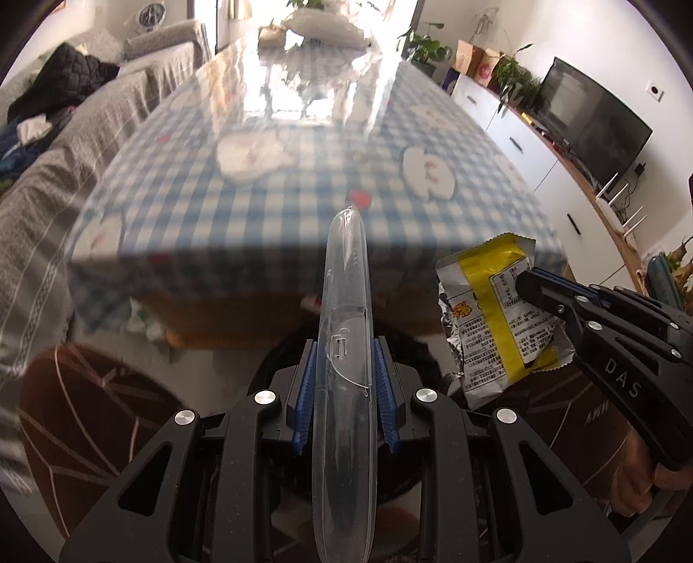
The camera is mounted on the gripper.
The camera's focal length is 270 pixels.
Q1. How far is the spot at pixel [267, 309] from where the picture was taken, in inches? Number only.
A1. 13.4

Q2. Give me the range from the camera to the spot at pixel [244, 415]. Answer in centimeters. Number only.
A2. 6.6

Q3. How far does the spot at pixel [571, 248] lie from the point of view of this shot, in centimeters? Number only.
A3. 86.4

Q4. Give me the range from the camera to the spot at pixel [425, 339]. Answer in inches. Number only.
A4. 27.9

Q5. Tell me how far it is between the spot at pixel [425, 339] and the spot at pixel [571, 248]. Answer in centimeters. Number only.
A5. 86.8

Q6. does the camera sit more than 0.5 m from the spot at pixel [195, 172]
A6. no

